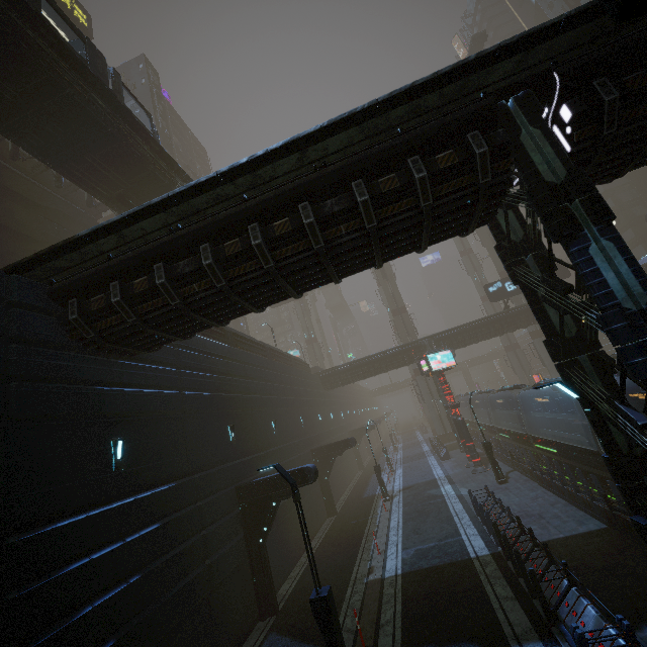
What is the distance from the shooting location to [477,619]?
9211mm

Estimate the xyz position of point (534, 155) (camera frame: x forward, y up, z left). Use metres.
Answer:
(7.12, 3.71, -4.64)

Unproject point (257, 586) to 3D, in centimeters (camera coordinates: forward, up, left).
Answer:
(1288, -1048, 264)

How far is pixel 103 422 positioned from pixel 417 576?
1244 cm

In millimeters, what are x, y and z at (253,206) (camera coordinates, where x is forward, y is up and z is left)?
(7828, 2825, 1700)

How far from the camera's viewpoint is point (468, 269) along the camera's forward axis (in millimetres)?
56656

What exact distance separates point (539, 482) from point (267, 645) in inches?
607

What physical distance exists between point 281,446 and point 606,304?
1830 cm

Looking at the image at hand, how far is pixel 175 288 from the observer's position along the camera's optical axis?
8.38 metres

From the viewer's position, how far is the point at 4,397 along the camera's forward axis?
23.6 feet

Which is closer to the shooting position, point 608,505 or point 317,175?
point 317,175

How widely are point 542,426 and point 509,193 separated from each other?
18786 mm

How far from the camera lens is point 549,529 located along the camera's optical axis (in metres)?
12.9

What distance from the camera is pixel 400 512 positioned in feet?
67.0

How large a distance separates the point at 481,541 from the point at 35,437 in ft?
52.6

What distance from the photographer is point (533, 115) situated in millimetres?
7352

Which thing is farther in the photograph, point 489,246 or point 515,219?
point 489,246

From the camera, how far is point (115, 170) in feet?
61.5

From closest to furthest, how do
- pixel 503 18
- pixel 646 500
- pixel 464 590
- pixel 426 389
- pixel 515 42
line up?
1. pixel 515 42
2. pixel 646 500
3. pixel 464 590
4. pixel 426 389
5. pixel 503 18

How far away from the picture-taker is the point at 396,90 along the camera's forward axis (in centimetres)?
662

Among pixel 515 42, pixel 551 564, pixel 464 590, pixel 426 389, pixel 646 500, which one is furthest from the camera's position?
pixel 426 389

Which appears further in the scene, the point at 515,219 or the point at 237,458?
the point at 237,458

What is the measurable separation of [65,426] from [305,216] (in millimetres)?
8042
